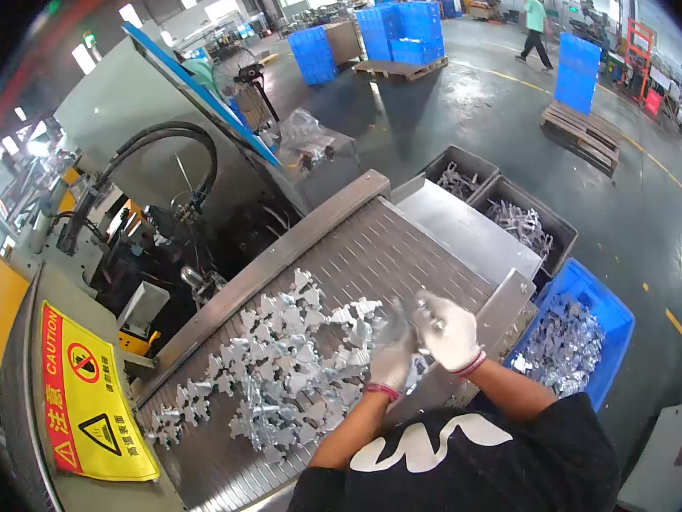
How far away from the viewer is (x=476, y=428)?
0.273 m

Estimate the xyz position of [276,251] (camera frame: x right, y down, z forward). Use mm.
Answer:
(-205, -16, 820)

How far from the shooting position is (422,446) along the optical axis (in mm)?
286

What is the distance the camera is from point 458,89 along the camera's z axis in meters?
2.789

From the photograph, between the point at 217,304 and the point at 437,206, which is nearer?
the point at 217,304

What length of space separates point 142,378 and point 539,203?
1921mm

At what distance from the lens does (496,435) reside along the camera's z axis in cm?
23.1

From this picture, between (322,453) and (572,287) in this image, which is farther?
(572,287)

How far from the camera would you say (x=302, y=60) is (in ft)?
10.586

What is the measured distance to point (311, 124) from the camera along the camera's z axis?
1448 mm

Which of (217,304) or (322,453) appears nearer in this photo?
(322,453)

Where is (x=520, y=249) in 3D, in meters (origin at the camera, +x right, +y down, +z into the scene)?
(0.739, -0.036, 0.897)

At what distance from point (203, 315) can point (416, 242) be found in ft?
2.332

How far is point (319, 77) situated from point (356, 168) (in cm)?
302.9

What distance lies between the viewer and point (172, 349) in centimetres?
72.3

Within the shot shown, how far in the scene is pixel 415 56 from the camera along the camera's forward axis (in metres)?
3.071

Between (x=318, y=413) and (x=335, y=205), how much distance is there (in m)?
0.633

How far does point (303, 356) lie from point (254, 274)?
31.3 centimetres

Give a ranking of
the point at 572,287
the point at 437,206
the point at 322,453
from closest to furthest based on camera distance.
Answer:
the point at 322,453, the point at 572,287, the point at 437,206

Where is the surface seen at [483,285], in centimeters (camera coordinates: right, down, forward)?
(38.8, 7.6, 63.5)

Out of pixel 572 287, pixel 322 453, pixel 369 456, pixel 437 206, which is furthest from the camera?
pixel 437 206

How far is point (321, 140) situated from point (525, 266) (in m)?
1.191

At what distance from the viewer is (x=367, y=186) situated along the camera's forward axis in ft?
2.872
